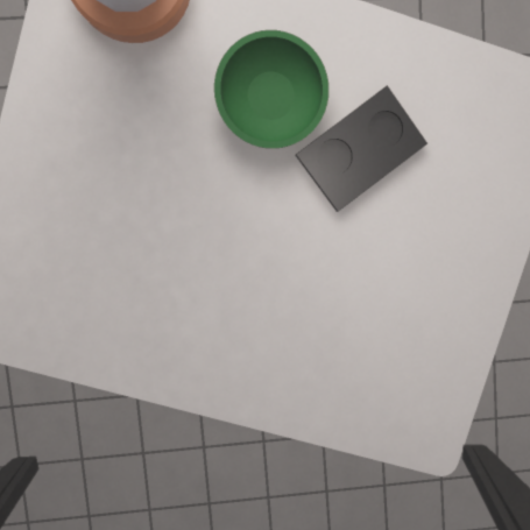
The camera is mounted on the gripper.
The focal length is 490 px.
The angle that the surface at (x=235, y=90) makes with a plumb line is 60 degrees.
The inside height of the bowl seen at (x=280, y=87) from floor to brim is 0.021 meters.
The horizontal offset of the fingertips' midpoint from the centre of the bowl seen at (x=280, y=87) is 0.150 meters.
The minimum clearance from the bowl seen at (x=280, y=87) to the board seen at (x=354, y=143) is 0.008 meters.
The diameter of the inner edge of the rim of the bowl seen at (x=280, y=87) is 0.075 meters.
